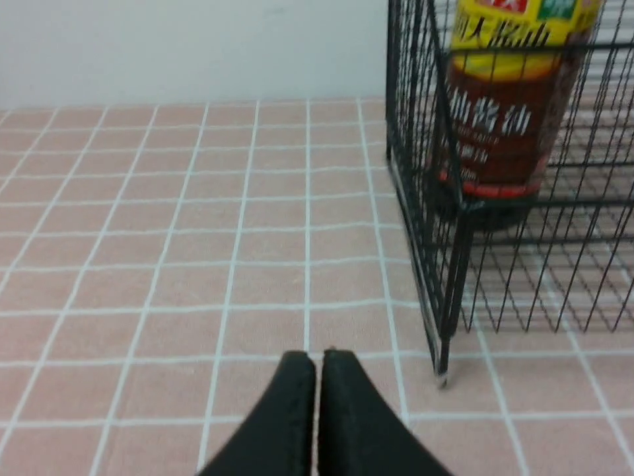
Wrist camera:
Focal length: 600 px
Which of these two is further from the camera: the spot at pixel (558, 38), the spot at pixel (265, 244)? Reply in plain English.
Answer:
Comparing the spot at pixel (265, 244) and the spot at pixel (558, 38), the more distant object is the spot at pixel (265, 244).
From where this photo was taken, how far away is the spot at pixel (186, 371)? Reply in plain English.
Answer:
From the viewpoint of this photo, the spot at pixel (186, 371) is 0.316 metres away.
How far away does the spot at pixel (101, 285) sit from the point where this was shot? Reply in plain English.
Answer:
Looking through the camera, the spot at pixel (101, 285) is about 0.372 metres away.
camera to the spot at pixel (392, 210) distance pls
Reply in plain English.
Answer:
The estimated depth of the spot at pixel (392, 210) from the camera is 0.431 metres.
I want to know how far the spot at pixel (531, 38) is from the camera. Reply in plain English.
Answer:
The spot at pixel (531, 38) has a depth from the camera of 0.267 metres.
